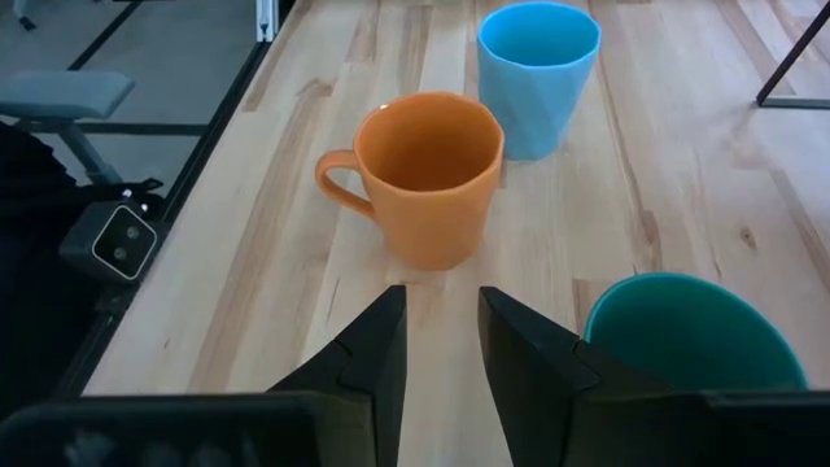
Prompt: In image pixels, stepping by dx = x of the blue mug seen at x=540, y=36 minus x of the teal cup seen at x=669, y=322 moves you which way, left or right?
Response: Left.

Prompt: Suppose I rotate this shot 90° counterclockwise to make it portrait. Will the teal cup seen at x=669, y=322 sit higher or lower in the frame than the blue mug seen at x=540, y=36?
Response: Higher.

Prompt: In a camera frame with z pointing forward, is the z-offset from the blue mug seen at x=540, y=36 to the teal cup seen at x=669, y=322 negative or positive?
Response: Negative.

